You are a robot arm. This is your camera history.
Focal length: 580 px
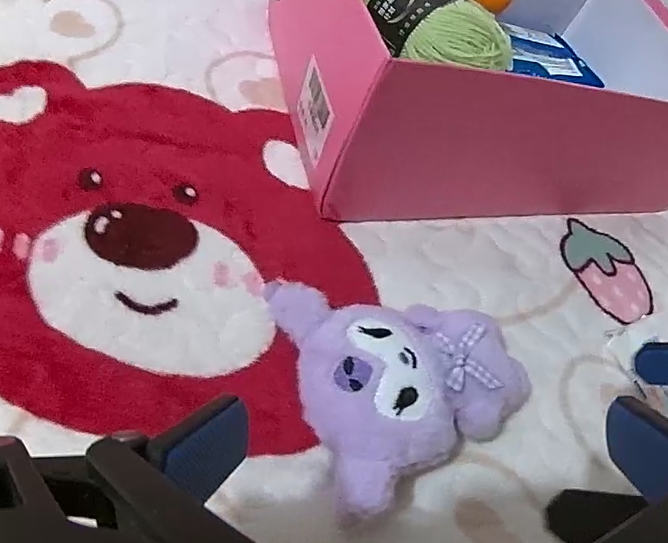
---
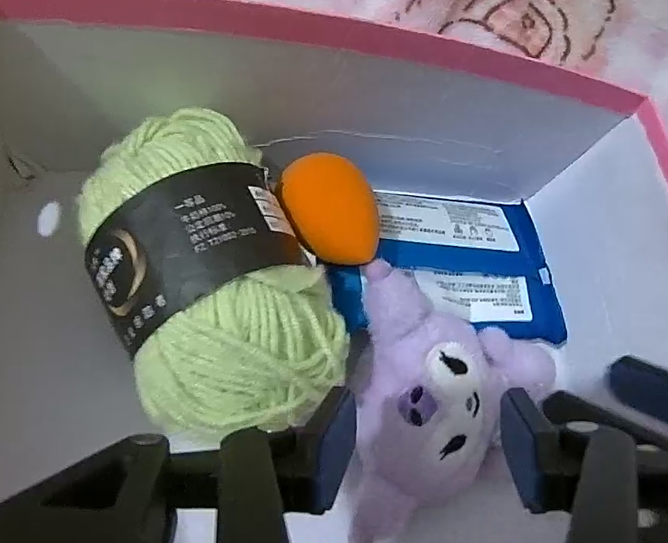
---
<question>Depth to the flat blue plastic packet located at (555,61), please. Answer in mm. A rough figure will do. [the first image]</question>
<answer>428</answer>
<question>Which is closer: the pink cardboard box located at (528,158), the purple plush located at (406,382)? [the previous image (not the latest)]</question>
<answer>purple plush</answer>
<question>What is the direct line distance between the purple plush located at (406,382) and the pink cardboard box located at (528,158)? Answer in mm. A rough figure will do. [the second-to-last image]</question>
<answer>144</answer>
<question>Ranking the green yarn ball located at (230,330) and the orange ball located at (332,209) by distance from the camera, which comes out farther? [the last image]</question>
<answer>orange ball</answer>
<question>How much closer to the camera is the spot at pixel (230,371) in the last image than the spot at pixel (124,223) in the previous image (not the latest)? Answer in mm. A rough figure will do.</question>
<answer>93</answer>
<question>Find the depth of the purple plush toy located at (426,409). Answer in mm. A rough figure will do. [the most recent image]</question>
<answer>213</answer>
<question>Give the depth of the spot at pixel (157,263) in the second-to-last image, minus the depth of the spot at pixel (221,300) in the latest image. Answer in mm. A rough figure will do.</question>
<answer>84</answer>
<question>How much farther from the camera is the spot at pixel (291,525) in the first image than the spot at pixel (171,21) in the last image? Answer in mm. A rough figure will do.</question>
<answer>31</answer>
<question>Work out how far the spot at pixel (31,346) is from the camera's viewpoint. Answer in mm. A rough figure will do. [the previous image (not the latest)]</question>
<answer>216</answer>
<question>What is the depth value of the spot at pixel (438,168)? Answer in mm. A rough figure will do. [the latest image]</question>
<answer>274</answer>
